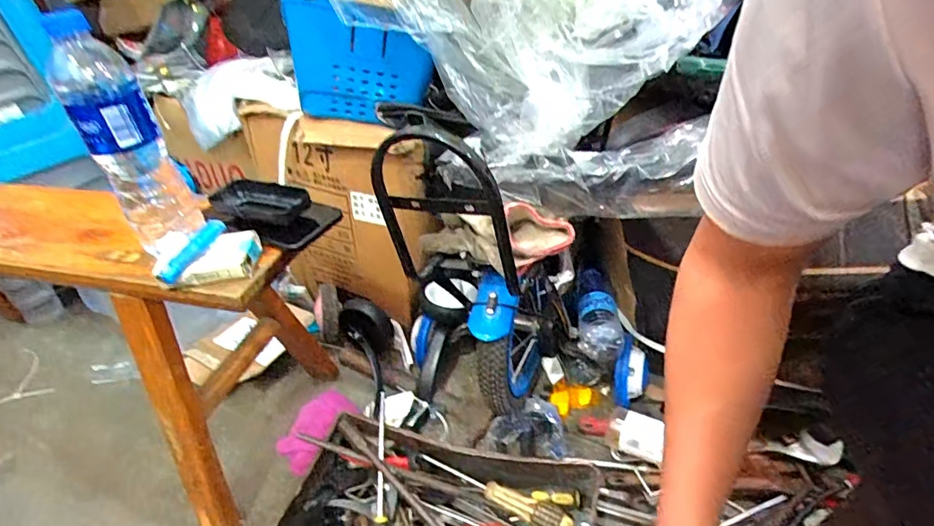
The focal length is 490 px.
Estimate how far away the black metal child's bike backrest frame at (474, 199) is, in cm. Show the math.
Endpoints: (454, 135), (511, 293)
Real size ≈ 16.5 cm
Apparent size = √((511 − 454)² + (293 − 135)²) = 168 px
Depth = focal length × real size / apparent size = 490 × 16.5 / 168 = 48.1 cm
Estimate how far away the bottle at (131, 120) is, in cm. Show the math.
Endpoints: (53, 11), (184, 240)
Real size ≈ 24.7 cm
Apparent size = √((184 − 53)² + (240 − 11)²) = 264 px
Depth = focal length × real size / apparent size = 490 × 24.7 / 264 = 45.8 cm
